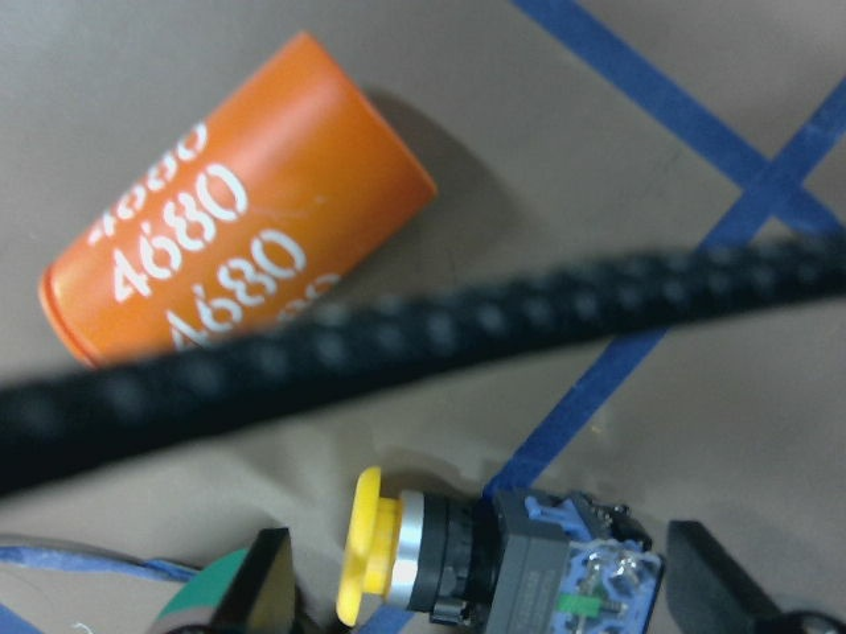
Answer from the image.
Before the grasp: does the orange cylinder fit within a 79 mm grip aperture? Write 1 for yes and 0 for no. Answer: 1
What's the span of the orange cylinder along its longest direction? Tell me briefly. Answer: About 78 mm, I think.
How far back from the lens is the orange cylinder? Tell me briefly. Answer: Around 120 mm.
